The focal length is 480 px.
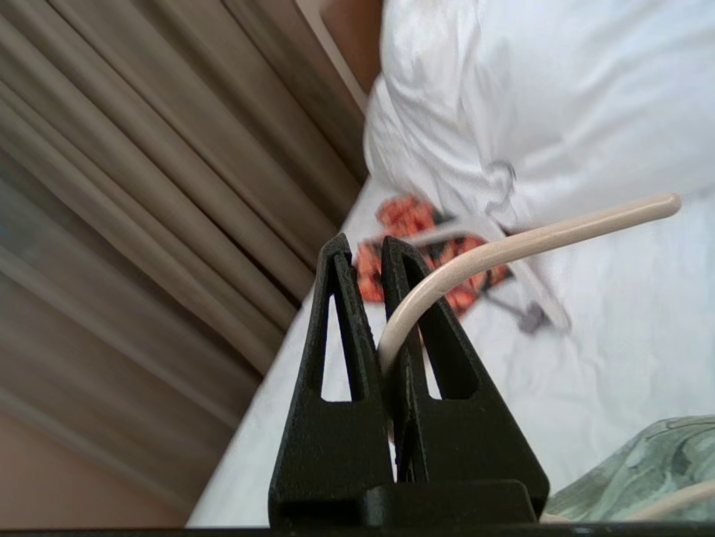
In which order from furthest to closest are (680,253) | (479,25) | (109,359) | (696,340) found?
1. (109,359)
2. (479,25)
3. (680,253)
4. (696,340)

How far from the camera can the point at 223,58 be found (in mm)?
1723

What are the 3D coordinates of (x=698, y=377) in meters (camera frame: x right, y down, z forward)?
(0.409, 0.130, 0.584)

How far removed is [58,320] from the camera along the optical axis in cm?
134.5

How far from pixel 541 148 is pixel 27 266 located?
1.362m

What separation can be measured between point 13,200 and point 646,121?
151.6 centimetres

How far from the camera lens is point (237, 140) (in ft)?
5.704

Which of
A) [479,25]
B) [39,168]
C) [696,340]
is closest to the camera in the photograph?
[696,340]

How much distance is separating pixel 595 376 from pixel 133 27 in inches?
64.27

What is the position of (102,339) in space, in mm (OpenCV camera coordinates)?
(-789, 219, 1421)

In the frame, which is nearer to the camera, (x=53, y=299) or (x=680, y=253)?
(x=680, y=253)

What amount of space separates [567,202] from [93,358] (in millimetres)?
1355

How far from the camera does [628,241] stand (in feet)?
2.516

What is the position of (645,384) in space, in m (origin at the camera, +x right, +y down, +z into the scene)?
(0.363, 0.146, 0.612)

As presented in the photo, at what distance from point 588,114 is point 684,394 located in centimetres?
40.6

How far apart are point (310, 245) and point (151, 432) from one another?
866 mm

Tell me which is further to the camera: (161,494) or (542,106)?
(161,494)

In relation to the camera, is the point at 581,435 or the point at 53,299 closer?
the point at 581,435

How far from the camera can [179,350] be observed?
62.72 inches

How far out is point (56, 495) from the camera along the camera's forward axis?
4.304ft

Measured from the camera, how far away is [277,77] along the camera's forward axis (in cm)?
192.4

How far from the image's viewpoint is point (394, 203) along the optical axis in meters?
1.173

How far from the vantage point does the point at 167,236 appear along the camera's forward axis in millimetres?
1514
